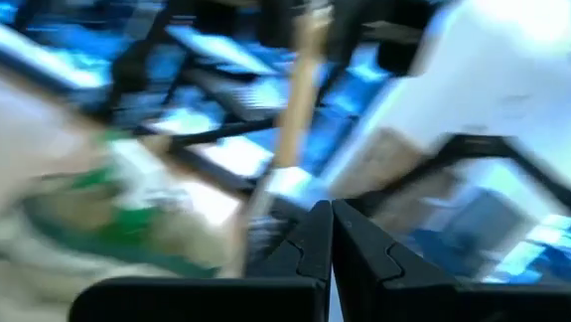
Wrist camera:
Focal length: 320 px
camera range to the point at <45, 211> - 1ft
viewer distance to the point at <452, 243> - 9ft
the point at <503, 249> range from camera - 8ft
